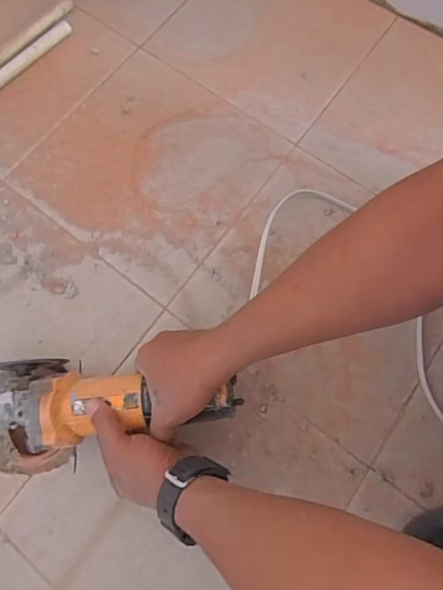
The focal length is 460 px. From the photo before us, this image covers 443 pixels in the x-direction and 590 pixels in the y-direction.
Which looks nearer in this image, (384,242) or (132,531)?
(384,242)

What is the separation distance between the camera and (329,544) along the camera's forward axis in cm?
29.6

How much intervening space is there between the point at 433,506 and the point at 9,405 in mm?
479

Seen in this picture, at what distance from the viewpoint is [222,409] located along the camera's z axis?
18.86 inches

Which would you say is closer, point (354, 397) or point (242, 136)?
point (354, 397)

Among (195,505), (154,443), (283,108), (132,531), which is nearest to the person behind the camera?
(195,505)

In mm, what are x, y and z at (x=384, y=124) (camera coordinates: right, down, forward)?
(245, -261, 667)

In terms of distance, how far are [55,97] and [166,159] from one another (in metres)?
0.21

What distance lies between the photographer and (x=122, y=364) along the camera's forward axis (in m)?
0.59

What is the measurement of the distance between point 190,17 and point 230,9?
74 millimetres

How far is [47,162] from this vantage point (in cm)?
65.4

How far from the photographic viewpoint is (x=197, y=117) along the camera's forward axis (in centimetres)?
67.5

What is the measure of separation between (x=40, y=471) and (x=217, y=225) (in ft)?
1.21

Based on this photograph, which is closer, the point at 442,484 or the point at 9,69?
the point at 442,484

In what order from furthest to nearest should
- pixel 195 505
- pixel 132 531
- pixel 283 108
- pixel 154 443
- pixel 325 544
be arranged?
pixel 283 108
pixel 132 531
pixel 154 443
pixel 195 505
pixel 325 544

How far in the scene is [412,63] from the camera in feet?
2.29

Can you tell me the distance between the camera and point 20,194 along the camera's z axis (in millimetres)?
646

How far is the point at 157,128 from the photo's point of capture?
0.66m

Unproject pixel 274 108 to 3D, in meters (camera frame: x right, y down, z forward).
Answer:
(0.080, -0.289, 0.671)

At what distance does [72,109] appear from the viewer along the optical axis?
682 millimetres

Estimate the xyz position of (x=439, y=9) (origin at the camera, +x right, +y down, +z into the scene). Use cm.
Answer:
(34.3, -45.2, 67.1)

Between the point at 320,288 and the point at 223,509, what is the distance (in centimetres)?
17.9

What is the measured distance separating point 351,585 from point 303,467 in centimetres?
30.0
